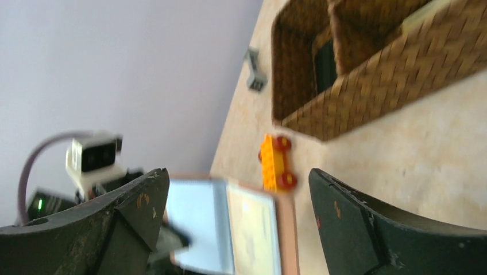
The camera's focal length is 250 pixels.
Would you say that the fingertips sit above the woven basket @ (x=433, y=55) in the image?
no

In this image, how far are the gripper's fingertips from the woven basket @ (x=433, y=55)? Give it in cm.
16.5 cm

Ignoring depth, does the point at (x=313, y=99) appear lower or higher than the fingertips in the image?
higher

